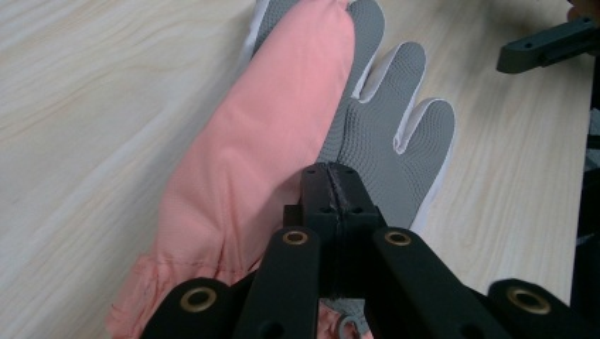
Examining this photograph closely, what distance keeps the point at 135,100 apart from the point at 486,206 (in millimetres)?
188

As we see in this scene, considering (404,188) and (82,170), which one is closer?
(82,170)

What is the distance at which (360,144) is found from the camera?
133 mm

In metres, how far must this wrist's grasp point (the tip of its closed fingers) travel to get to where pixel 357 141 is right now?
0.03

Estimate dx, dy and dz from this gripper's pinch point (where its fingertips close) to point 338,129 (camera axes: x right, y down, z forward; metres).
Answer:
(0.008, -0.026, 0.024)

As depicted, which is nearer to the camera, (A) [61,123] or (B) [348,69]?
(A) [61,123]

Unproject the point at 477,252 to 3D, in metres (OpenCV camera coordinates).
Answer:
(0.093, 0.043, 0.160)

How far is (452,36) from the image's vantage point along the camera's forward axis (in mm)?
221

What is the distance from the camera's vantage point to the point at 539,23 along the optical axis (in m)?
0.26

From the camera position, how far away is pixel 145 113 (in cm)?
13.2

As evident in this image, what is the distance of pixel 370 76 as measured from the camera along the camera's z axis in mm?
168

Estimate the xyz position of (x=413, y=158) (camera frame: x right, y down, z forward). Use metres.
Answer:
(0.055, -0.005, 0.148)

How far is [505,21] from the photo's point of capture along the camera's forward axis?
9.77 inches

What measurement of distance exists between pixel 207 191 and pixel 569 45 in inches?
7.98

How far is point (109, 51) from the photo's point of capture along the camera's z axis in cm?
13.6

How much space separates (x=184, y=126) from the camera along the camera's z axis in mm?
135

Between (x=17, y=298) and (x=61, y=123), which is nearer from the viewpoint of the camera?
(x=17, y=298)

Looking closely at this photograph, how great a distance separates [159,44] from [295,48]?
0.07m

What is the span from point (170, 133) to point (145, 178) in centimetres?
2.2

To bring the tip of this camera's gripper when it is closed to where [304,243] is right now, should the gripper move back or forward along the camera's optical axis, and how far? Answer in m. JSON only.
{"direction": "back", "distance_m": 0.044}

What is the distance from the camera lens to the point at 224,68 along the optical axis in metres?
0.15

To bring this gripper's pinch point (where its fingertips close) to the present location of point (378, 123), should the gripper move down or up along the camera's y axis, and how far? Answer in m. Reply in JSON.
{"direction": "up", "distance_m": 0.029}

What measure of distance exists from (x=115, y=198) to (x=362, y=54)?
136 millimetres

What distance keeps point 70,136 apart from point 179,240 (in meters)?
0.07

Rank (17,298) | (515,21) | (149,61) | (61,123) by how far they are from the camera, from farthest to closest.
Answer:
(515,21)
(149,61)
(61,123)
(17,298)

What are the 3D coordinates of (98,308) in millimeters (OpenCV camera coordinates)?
(-69, 47, 103)

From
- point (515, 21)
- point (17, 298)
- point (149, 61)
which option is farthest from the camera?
point (515, 21)
